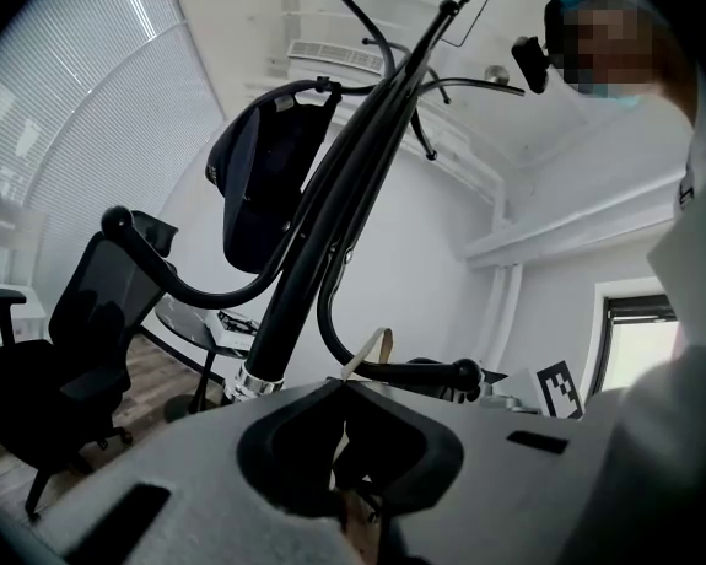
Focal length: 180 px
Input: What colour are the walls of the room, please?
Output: The walls are white.
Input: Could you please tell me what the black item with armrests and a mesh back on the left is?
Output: An office chair.
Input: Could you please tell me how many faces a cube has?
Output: Six faces.
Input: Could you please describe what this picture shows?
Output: It is a tilted wide-angle view from a gripper in a white-walled room, with a black coat-rack-like stand holding a dark hanging item, an office chair to the left and a partly visible person at the upper right.
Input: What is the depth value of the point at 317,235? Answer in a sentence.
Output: The camera is 13.3 cm from the point at 317,235.
